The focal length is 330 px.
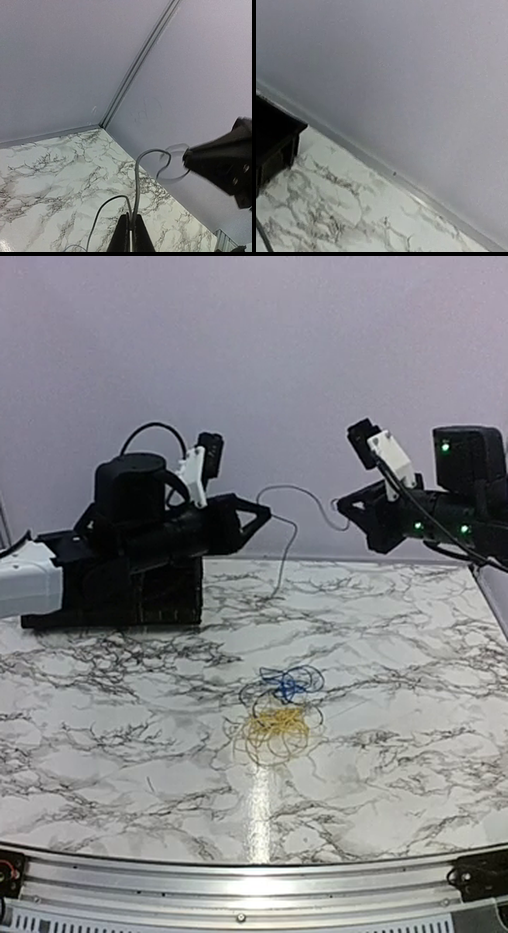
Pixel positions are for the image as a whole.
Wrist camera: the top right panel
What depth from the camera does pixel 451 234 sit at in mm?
560

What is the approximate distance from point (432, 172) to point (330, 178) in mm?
181

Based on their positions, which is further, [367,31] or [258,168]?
[367,31]

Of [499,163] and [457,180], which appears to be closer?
[499,163]

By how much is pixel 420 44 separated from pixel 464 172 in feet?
0.73

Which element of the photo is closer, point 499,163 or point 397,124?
point 499,163

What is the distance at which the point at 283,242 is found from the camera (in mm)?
458

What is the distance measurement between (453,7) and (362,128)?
0.957 feet

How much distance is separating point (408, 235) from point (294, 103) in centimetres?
36.8

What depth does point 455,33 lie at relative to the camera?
0.46 meters

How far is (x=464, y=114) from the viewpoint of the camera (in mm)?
508

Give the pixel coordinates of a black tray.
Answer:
(261, 156)

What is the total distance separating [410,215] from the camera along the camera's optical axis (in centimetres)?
56.3

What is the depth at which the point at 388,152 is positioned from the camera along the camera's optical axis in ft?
2.06

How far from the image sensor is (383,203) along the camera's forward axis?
567 millimetres

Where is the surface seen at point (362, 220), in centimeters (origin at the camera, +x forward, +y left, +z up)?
(52.8, 2.9, -15.2)

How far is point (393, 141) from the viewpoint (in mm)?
609

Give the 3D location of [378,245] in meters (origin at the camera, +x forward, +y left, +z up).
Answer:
(0.503, 0.000, -0.186)
